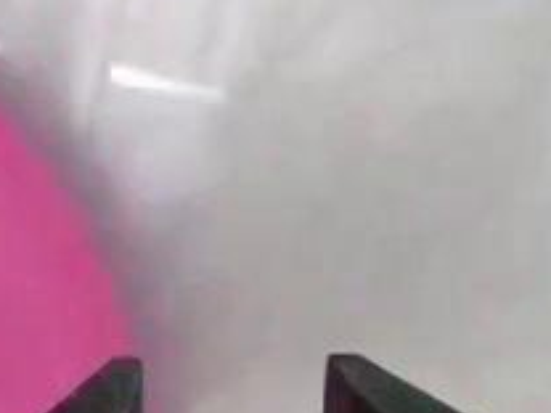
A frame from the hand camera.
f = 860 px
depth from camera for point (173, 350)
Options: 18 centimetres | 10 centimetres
18 centimetres
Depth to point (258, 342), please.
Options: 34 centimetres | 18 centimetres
18 centimetres
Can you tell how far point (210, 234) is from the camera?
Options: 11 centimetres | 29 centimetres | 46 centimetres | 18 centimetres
18 centimetres
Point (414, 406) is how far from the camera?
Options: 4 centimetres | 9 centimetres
9 centimetres
